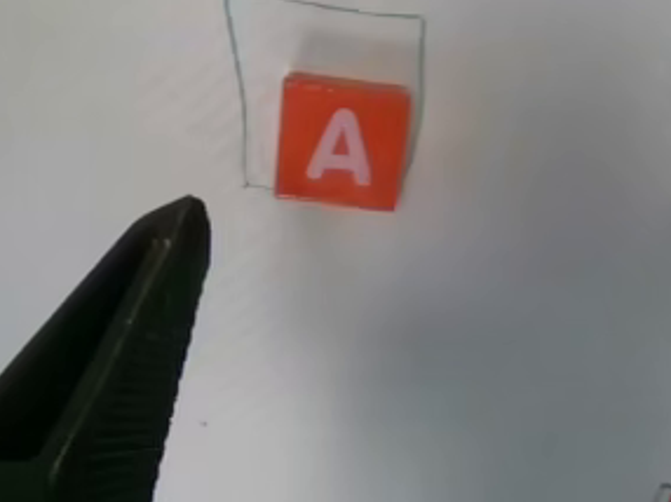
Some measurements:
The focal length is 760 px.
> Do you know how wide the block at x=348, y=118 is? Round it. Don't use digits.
three centimetres
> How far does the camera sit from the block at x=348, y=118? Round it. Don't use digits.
eighteen centimetres
